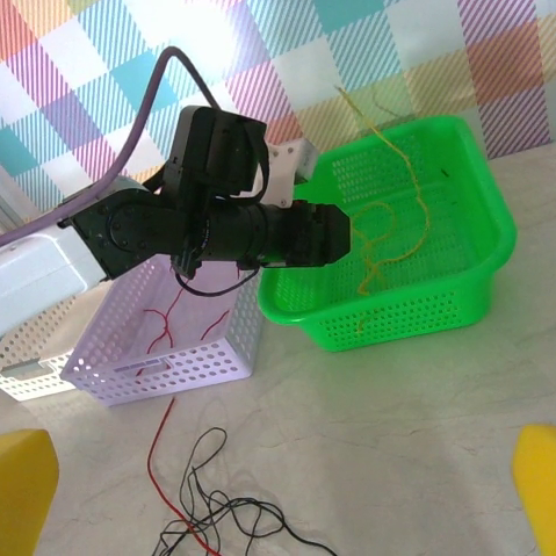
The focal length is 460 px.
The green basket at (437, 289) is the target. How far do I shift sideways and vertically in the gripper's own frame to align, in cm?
14.1 to the right / 11.5 down
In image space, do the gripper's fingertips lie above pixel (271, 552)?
yes
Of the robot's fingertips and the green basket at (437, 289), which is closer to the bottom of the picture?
the robot's fingertips
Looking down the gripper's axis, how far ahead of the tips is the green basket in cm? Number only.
29.2
